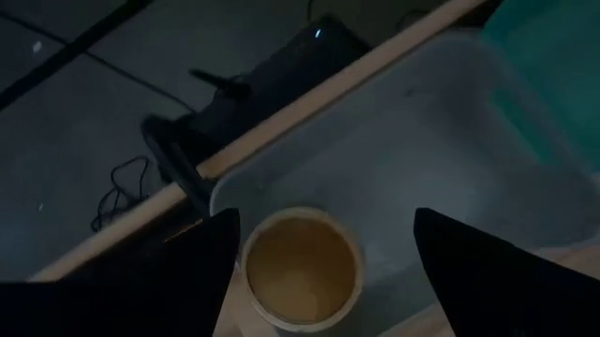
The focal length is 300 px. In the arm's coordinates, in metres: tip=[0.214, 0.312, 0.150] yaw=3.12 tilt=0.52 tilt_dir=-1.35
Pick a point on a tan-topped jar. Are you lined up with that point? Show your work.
Tan-topped jar: at (302, 267)
Going straight down, the gripper lands at: (333, 222)
Error right in the picture ≈ -0.016 m
Error up in the picture ≈ -0.021 m
Picture right, in the arm's axes = (cos(yaw), sin(yaw)) = (cos(3.12), sin(3.12)) = (-1.000, 0.022)
Picture up, in the arm's axes = (-sin(yaw), cos(yaw)) = (-0.022, -1.000)
Move = error right × picture right + error up × picture up = -0.016 × (-1.000, 0.022) + (-0.021) × (-0.022, -1.000) = (0.016, 0.021) m
Goal = tip + move = (0.214, 0.312) + (0.016, 0.021) = (0.230, 0.333) m
Distance to move = √(0.016² + 0.021²) = 0.026 m
Lined up (within 0.02 m)? 0.026 ≥ 0.02, so no
